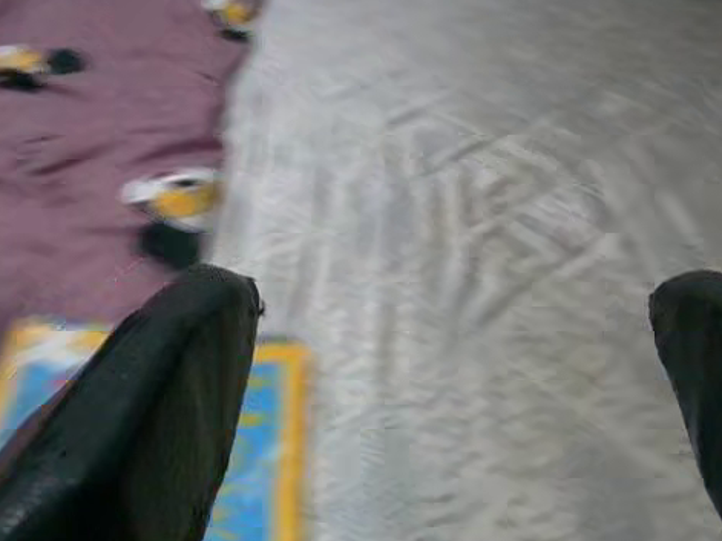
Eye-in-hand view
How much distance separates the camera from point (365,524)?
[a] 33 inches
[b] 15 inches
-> b
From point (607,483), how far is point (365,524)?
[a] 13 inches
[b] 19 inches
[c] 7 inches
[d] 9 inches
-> c
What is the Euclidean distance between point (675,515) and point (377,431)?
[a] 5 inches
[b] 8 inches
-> b
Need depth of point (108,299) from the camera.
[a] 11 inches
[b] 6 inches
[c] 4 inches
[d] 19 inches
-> d
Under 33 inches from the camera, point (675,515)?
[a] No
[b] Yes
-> b
